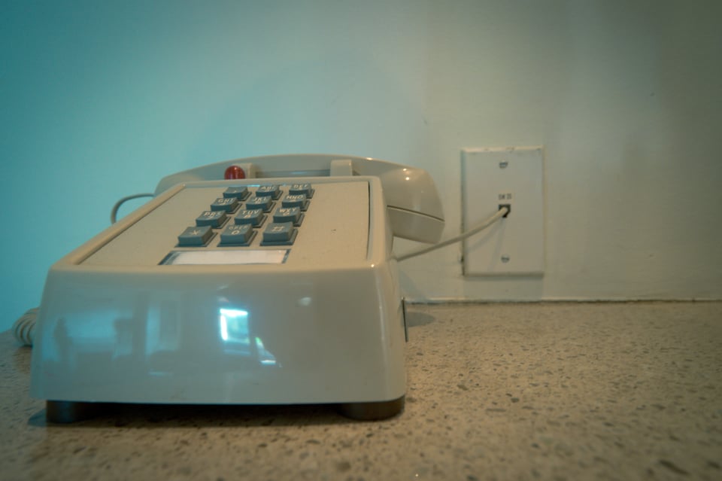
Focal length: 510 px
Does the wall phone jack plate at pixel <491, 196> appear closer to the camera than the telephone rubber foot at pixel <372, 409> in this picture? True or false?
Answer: false
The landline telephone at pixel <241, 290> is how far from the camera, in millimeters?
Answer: About 231 millimeters.
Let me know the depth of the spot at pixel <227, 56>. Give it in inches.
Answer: 19.1 inches or so.
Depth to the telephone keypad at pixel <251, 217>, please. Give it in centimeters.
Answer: About 28.1 centimeters.
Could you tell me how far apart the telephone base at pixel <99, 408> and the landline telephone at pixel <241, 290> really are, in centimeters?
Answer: It comes to 9.0 centimeters.
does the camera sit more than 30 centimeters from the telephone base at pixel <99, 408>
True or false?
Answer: false
